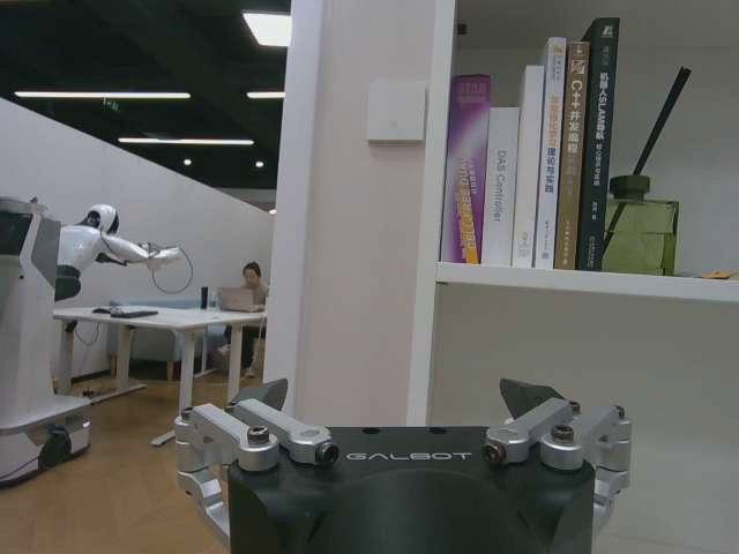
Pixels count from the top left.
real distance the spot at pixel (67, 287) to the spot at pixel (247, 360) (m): 2.31
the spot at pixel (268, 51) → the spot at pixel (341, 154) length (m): 5.29
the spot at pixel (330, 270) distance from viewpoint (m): 0.69
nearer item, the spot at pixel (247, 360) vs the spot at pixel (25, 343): spot at pixel (25, 343)
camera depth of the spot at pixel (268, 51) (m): 5.23
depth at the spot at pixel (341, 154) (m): 0.69
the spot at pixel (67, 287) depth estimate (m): 2.30
